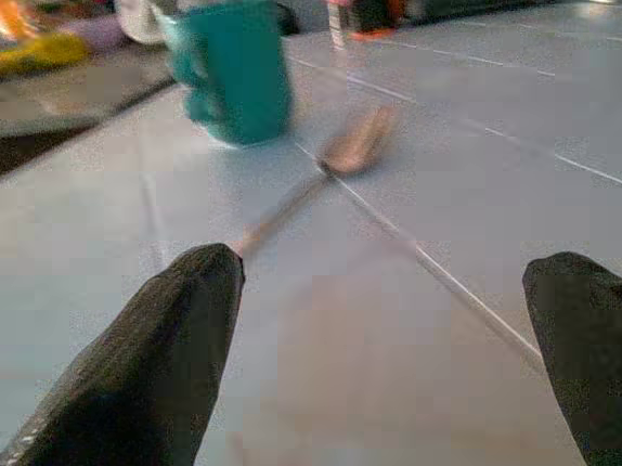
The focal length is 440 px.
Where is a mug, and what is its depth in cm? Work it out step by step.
Pixel: (233, 68)
Endpoints: (184, 85), (285, 60)
Apparent span = sqrt((285 - 184)**2 + (85 - 60)**2) = 104 px
Physical span ~ 7.2 cm
Distance = focal length * physical span / apparent span = 440 * 7.2 / 104 = 30.5 cm
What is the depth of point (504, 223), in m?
0.200
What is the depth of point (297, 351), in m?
0.158
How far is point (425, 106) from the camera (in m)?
0.345
